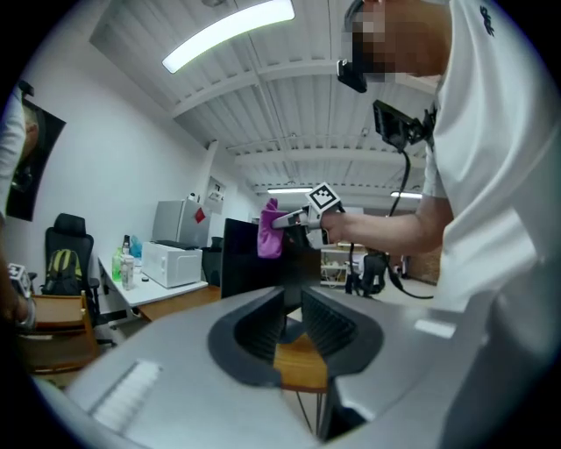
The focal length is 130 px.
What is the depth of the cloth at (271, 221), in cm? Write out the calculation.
Real size ≈ 16.8 cm
Endpoints: (268, 257), (274, 198)
Size in pixels = √((274 − 268)² + (257 − 198)²) = 59 px
Depth = focal length × real size ÷ size in pixels = 130 × 16.8 ÷ 59 = 37.0 cm
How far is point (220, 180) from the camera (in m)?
2.165
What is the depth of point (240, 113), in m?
1.484
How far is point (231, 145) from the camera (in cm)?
214.5
